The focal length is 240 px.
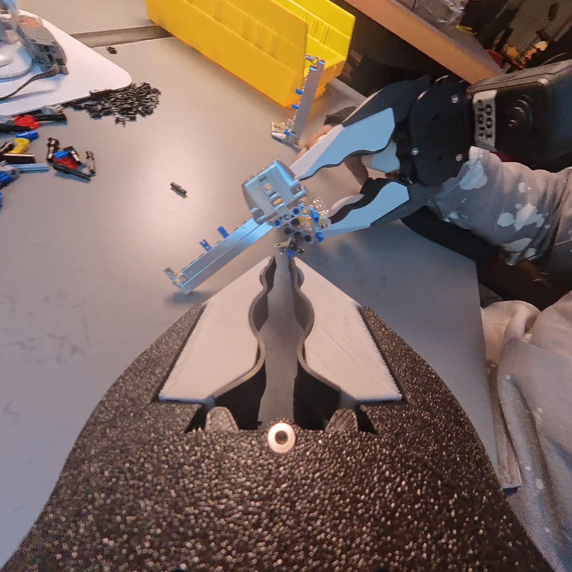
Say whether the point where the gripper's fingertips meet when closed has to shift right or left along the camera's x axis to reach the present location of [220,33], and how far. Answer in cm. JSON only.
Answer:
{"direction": "left", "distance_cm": 9.7}

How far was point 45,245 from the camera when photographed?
167 mm

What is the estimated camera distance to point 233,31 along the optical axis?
1.128 feet

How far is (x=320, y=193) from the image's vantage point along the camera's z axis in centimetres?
30.7

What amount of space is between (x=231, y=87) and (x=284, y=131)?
129mm

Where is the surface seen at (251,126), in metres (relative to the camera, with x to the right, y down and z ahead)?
(-0.048, -0.220, 0.332)

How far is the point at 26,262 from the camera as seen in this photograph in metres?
0.157

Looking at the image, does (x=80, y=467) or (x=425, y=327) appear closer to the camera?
(x=80, y=467)

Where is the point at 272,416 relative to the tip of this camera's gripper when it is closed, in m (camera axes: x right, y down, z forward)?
(-0.009, 0.101, 0.008)

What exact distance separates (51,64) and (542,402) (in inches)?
21.21

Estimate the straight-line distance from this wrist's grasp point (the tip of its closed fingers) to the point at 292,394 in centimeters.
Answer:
9.4

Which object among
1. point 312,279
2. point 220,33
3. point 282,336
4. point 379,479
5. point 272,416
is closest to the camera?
point 379,479

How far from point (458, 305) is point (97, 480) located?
0.341 meters

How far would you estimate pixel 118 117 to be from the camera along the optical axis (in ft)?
0.815

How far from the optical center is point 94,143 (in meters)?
0.226

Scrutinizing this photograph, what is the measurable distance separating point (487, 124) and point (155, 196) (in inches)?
10.66

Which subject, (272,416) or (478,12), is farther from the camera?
(478,12)

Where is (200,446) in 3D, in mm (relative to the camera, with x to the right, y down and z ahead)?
(-18, 34, 50)

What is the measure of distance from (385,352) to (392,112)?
194 millimetres

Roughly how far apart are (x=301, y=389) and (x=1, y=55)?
1.298 ft

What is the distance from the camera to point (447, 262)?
0.326 metres

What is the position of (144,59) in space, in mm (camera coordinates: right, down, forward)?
(-191, -307, 326)

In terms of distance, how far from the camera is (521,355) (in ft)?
0.724

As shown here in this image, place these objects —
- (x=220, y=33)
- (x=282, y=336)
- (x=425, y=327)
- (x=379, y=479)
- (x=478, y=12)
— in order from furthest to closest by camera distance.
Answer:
(x=478, y=12)
(x=220, y=33)
(x=425, y=327)
(x=282, y=336)
(x=379, y=479)

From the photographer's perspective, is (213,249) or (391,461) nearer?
(391,461)

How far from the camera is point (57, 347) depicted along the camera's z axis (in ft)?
0.461

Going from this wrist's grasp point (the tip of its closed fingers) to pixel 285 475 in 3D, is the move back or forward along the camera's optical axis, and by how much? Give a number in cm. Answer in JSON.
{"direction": "back", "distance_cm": 10.6}
